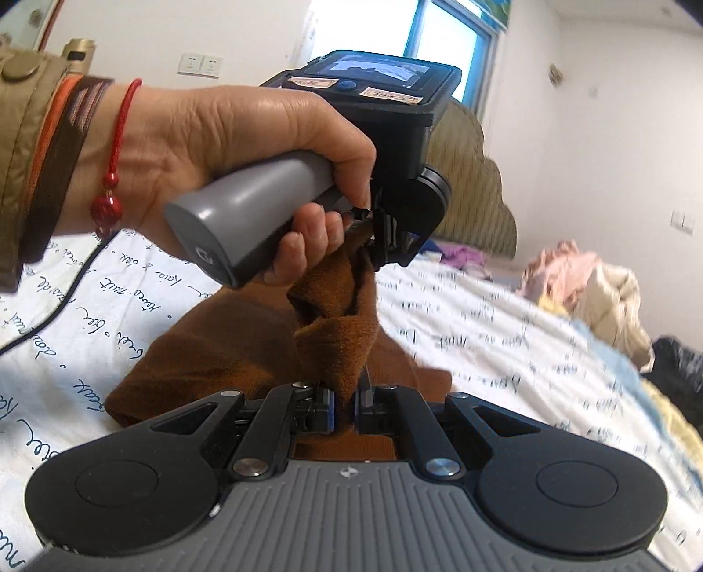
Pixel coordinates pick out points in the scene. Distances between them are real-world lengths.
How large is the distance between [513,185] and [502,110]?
519 millimetres

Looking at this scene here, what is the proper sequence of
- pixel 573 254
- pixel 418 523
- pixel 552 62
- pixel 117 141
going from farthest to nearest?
pixel 552 62 → pixel 573 254 → pixel 117 141 → pixel 418 523

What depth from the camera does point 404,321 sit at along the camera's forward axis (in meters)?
0.416

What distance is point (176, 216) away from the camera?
0.329 feet

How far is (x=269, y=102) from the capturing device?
0.108 metres

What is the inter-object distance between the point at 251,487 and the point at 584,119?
259.1 centimetres

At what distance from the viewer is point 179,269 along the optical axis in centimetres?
38.0

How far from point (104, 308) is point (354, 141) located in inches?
11.06

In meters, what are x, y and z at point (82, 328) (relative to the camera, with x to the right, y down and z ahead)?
(-0.231, 0.029, 0.215)

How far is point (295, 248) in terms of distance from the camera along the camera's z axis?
0.426ft

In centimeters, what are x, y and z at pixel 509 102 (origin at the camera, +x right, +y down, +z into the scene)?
(102.3, -121.5, 162.5)

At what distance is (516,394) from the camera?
0.300m

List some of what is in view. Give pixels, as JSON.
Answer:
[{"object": "black cable", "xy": [61, 307]}, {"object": "brown garment", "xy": [246, 348]}]

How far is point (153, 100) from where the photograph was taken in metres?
0.090

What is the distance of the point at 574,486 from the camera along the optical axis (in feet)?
0.140

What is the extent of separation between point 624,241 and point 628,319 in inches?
53.73

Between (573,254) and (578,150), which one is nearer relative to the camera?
(573,254)

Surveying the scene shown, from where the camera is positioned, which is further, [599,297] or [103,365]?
[599,297]
